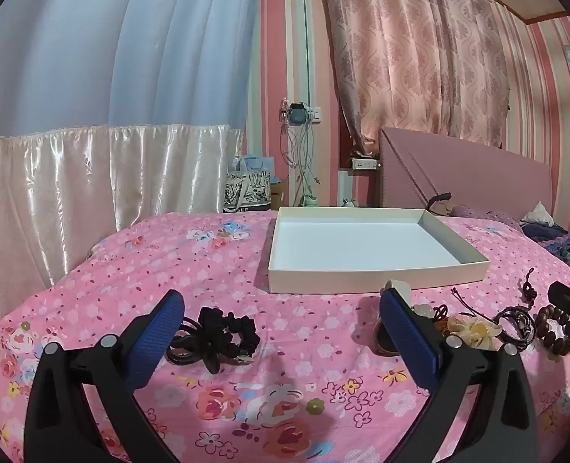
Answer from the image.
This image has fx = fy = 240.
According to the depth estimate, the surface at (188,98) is 597mm from the camera.
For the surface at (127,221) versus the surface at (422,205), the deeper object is the surface at (422,205).
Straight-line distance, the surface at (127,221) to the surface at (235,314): 432mm.
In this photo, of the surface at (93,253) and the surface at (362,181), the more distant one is the surface at (362,181).
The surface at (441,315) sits 201mm from the camera.
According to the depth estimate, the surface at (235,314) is 244mm from the camera.
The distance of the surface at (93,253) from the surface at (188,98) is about 520mm.
